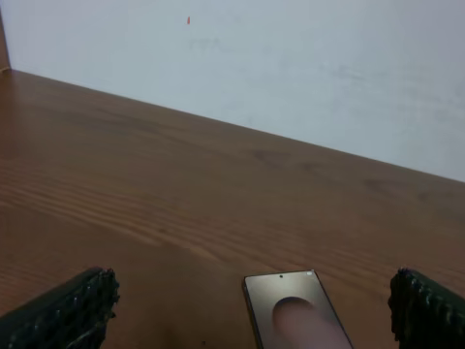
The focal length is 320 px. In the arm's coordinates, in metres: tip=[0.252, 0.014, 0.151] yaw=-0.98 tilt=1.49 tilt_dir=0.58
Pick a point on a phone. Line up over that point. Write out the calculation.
Phone: at (295, 323)
Spot straight below the gripper: below the image
Gap right in the image ~ 0.070 m
Gap up in the image ~ 0.099 m
Image right, in the arm's axes = (cos(yaw), sin(yaw)) = (cos(-0.98), sin(-0.98)) = (0.557, -0.830)
Image up, in the arm's axes = (-sin(yaw), cos(yaw)) = (0.830, 0.557)
Move = gap right * image right + gap up * image up = 0.070 * (0.557, -0.830) + 0.099 * (0.830, 0.557) = (0.121, -0.003) m
Target = tip + move = (0.252, 0.014) + (0.121, -0.003) = (0.373, 0.011) m
Length of the move = sqrt(0.121**2 + (-0.003)**2) = 0.121 m
Already lined up (within 0.02 m)? 0.121 >= 0.02, so no
